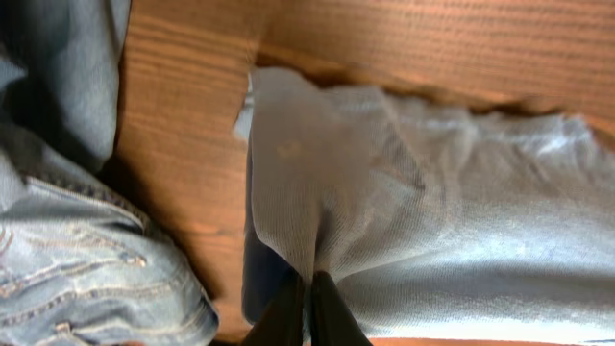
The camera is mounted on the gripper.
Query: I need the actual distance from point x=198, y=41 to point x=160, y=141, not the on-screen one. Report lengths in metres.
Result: Approx. 0.081 m
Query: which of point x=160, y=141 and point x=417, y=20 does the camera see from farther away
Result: Point x=160, y=141
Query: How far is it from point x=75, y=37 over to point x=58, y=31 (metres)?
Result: Approx. 0.011 m
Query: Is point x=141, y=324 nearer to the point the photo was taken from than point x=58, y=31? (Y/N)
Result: N
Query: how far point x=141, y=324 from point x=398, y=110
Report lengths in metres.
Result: Approx. 0.283 m
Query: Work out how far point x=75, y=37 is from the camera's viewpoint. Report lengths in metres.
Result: Approx. 0.164 m
